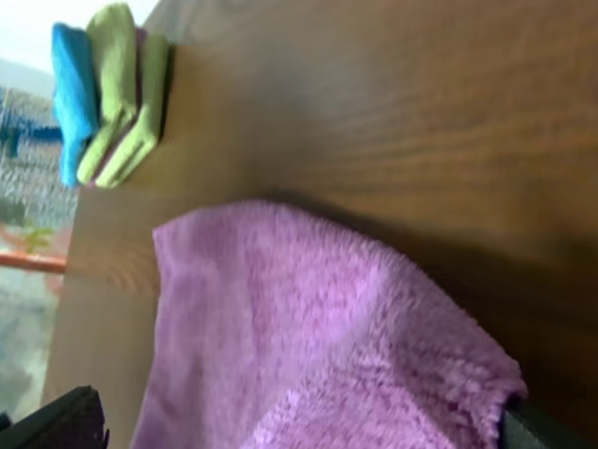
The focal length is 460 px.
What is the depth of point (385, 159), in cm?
17.7
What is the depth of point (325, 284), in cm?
17.8
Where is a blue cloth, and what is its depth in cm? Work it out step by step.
Position in the image: (75, 107)
Endpoints: (70, 28), (79, 163)
Size in the image = √((79 − 70)² + (163 − 28)²) = 135 px
True size ≈ 13.2 cm
Depth = focal length × true size ÷ size in the image = 460 × 13.2 ÷ 135 = 45.0 cm
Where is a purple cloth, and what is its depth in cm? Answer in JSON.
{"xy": [404, 390], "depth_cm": 11.3}
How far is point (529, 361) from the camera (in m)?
0.118
